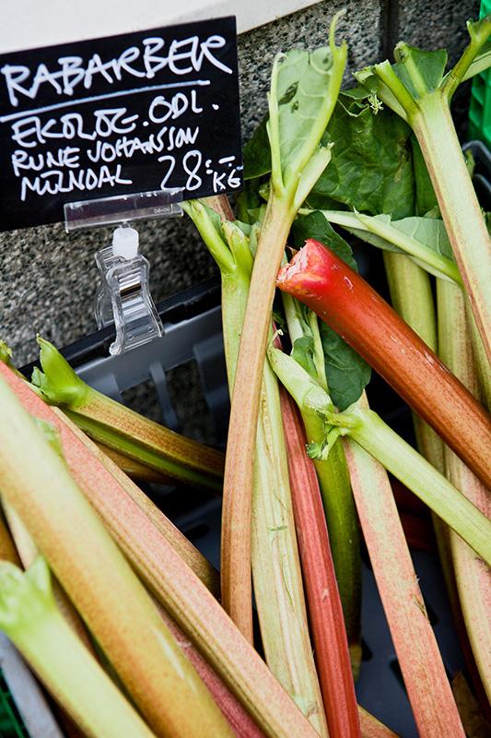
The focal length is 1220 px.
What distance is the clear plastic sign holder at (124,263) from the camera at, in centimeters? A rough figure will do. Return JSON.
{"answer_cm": 67}
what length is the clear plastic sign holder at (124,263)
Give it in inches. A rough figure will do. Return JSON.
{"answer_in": 3}
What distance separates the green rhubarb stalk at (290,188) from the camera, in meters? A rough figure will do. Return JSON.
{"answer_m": 0.65}
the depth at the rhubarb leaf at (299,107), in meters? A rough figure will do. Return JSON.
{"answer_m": 0.65}
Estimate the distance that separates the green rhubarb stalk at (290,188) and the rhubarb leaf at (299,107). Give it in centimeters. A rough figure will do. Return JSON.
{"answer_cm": 4}
